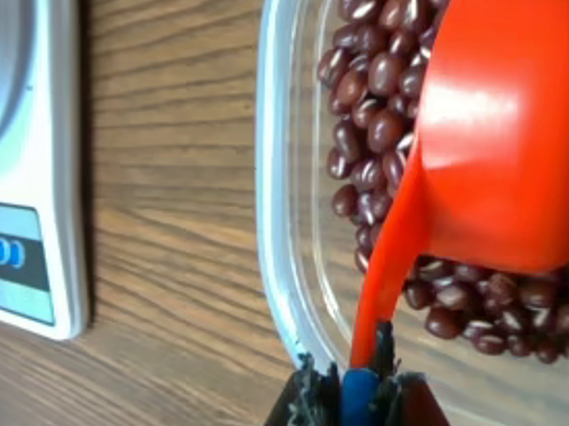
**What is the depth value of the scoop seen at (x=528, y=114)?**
11.0 cm.

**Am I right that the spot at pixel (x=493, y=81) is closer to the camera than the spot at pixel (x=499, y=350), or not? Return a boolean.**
true

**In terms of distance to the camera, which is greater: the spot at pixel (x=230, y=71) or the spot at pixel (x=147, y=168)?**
The spot at pixel (x=147, y=168), I'd say.

